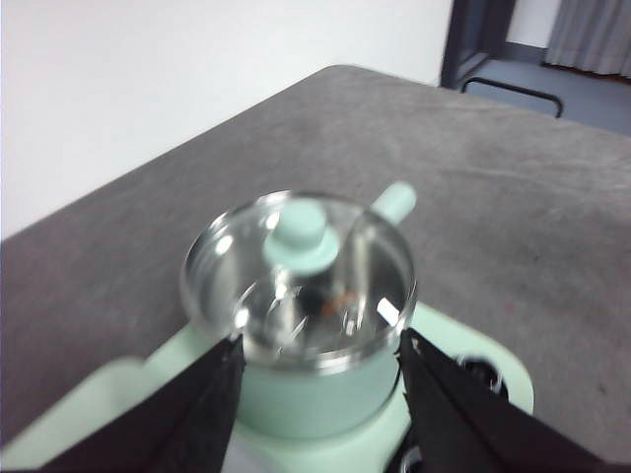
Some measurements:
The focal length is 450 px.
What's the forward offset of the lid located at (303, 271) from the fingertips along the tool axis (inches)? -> About 6.1 in.
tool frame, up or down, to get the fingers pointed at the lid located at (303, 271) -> Go down.
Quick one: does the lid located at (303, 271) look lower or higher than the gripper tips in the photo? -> The lid located at (303, 271) is higher in the photo.
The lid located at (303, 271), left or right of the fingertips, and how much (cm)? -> About 1.4 cm to the left, I think.
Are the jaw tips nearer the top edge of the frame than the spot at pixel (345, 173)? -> No.
